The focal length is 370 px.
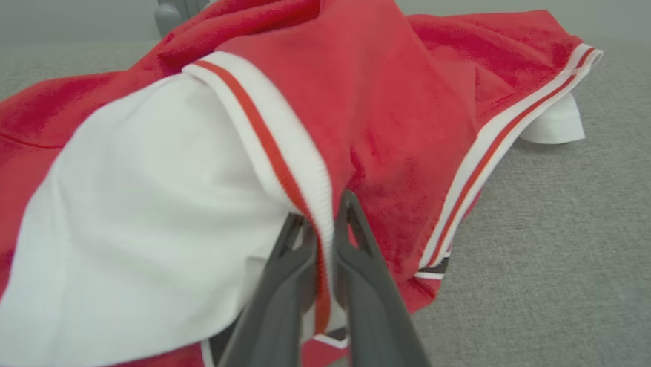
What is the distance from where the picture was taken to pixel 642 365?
0.505ft

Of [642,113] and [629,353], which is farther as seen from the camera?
[642,113]

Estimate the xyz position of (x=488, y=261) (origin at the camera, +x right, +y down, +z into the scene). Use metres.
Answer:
(0.076, 0.037, 0.175)

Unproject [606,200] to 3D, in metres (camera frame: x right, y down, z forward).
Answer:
(0.153, 0.009, 0.202)

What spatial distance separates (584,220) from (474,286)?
77 millimetres

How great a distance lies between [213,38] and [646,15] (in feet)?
2.375

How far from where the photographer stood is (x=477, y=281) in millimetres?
169

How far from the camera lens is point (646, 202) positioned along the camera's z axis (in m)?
0.204

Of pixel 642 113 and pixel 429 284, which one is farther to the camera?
pixel 642 113

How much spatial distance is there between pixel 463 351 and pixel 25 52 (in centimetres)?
34.8

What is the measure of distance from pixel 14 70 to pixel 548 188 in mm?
356

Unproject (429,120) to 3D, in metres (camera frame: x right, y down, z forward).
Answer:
(0.039, -0.024, 0.139)

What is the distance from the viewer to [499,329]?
0.158 meters

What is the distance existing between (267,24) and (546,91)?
0.494 ft

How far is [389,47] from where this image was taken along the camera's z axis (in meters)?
0.138

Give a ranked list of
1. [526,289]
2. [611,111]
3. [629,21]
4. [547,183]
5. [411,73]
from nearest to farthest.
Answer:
1. [411,73]
2. [526,289]
3. [547,183]
4. [611,111]
5. [629,21]

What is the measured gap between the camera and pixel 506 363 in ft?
0.494

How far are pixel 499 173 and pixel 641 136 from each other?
0.368 ft

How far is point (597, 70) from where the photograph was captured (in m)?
0.278

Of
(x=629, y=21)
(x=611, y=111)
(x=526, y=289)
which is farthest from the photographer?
(x=629, y=21)

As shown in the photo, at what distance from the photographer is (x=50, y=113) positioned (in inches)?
6.56

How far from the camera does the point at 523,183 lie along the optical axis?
0.203m

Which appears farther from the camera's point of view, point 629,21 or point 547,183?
point 629,21
